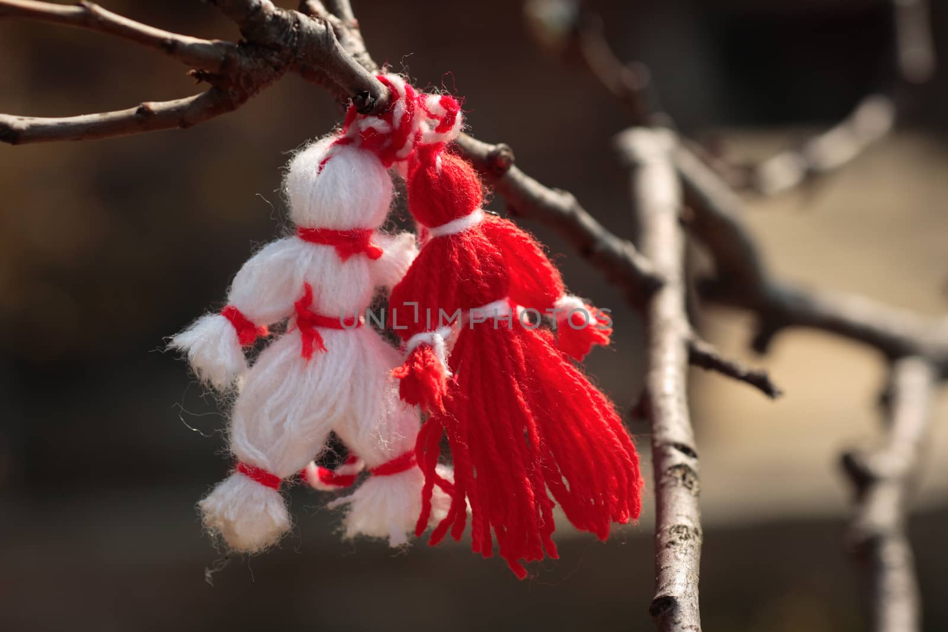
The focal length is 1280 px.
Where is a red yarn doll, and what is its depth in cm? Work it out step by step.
Position in the image: (503, 371)
Opposite edges: (420, 99), (553, 554)
Apparent size = √((553 − 420)² + (554 − 99)²) = 474 px
True size ≈ 7.0 cm
Depth = focal length × true size ÷ apparent size = 1280 × 7.0 ÷ 474 = 18.9 cm
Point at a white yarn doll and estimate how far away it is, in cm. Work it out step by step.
Position in the image: (316, 345)
Opposite edges: (278, 538), (388, 76)
Apparent size = √((388 − 278)² + (538 − 76)²) = 475 px
True size ≈ 7.0 cm
Depth = focal length × true size ÷ apparent size = 1280 × 7.0 ÷ 475 = 18.9 cm
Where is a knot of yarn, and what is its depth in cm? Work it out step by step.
Position in the image: (387, 124)
Opposite edges: (367, 148), (415, 90)
Apparent size = √((415 − 367)² + (148 − 90)²) = 75 px
True size ≈ 1.1 cm
Depth = focal length × true size ÷ apparent size = 1280 × 1.1 ÷ 75 = 18.8 cm
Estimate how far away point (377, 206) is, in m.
0.189
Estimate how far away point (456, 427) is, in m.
0.185
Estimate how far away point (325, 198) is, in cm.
18.7
